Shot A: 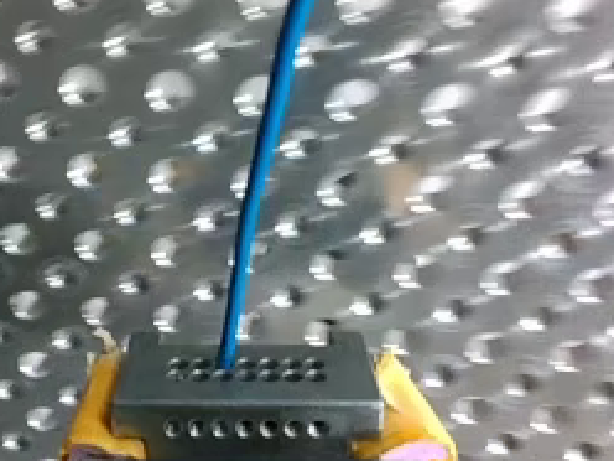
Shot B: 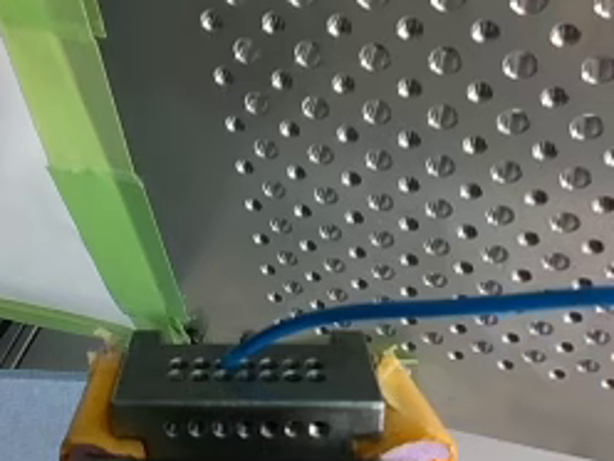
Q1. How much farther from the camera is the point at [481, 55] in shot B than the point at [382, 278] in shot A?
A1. 3.7 centimetres

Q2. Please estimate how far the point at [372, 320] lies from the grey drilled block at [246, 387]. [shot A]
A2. 8.0 centimetres

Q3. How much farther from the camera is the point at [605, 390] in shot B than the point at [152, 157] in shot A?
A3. 14.9 centimetres

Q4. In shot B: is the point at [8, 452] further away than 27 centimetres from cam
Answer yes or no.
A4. yes

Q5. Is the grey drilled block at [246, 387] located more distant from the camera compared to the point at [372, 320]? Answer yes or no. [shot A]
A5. no

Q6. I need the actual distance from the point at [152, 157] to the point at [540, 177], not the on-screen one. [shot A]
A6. 8.6 centimetres

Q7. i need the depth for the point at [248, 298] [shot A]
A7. 18.7 centimetres

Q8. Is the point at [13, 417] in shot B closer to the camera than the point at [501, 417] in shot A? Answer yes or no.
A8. no

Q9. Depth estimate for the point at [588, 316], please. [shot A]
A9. 18.2 centimetres

